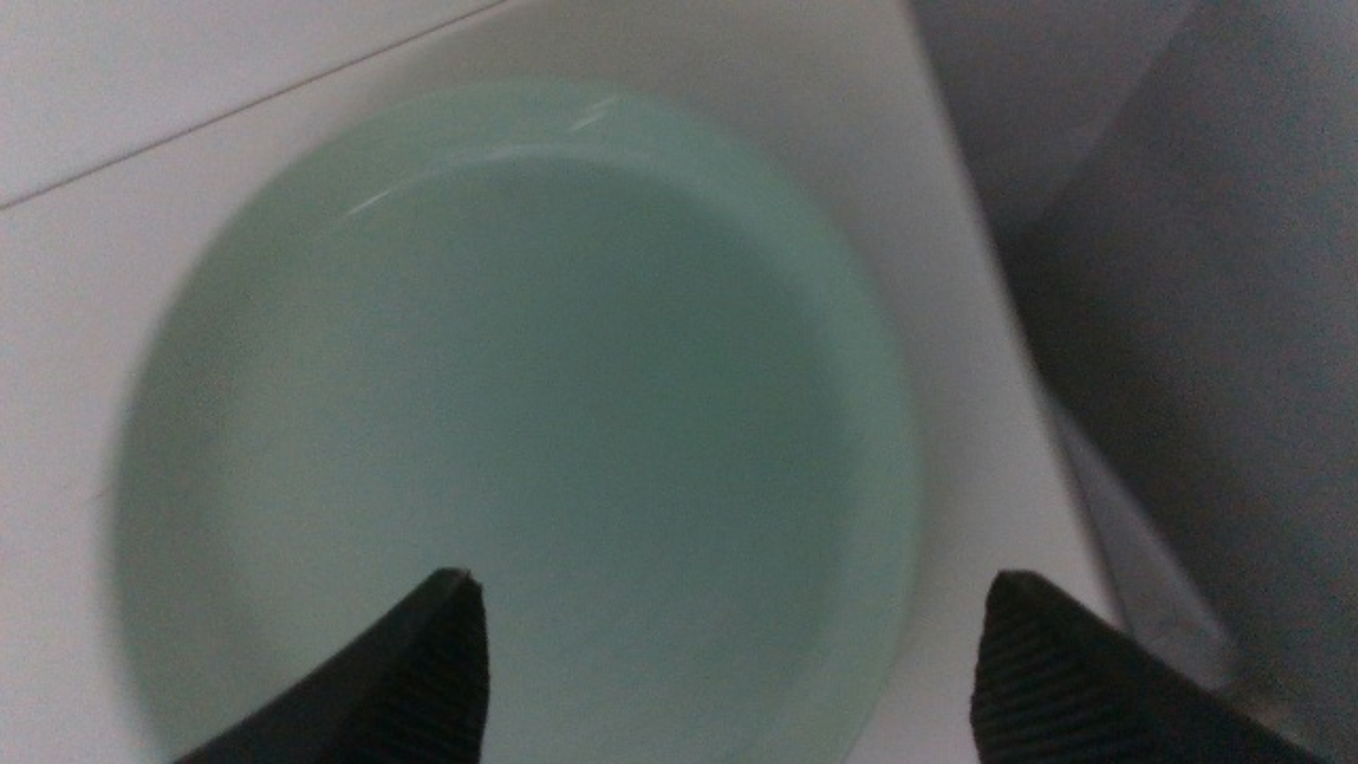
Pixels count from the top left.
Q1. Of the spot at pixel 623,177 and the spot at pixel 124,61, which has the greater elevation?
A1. The spot at pixel 124,61

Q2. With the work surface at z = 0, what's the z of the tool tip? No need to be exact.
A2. 10 centimeters

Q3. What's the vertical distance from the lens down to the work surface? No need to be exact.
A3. 22 centimeters

